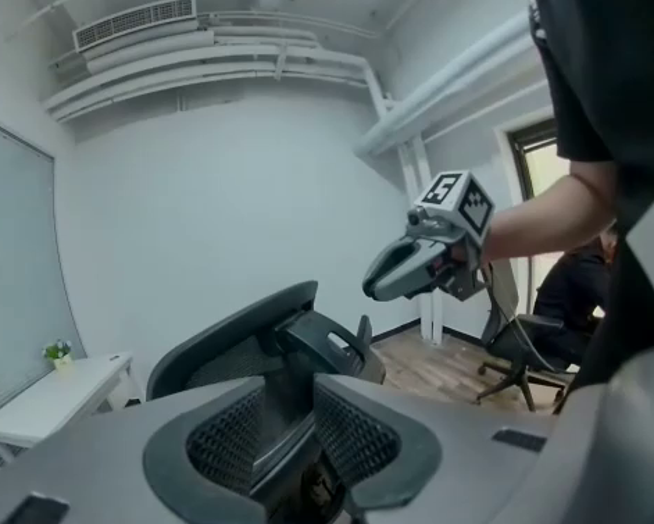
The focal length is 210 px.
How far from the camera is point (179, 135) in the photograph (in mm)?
1380

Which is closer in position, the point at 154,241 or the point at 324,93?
the point at 154,241

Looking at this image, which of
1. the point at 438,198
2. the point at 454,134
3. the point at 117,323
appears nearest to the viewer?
the point at 438,198

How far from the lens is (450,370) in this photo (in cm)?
149.5

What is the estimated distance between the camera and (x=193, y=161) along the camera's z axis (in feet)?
4.695

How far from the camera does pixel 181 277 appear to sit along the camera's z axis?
137.5 cm

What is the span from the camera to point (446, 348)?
5.933 feet

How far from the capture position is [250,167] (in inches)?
63.79

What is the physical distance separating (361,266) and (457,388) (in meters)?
1.299

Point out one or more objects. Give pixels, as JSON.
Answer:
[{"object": "chair", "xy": [265, 345]}]

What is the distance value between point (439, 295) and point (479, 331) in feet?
1.693

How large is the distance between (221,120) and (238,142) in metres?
0.281

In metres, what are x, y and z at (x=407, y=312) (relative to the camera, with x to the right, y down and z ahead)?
(0.896, 0.535, 2.240)

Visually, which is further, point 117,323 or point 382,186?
point 382,186

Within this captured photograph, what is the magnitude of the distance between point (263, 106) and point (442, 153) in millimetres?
1699

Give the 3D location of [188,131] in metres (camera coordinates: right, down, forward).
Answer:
(-1.133, -1.164, 1.408)

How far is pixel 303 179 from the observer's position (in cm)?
180.2

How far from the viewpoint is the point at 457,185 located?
0.226 m
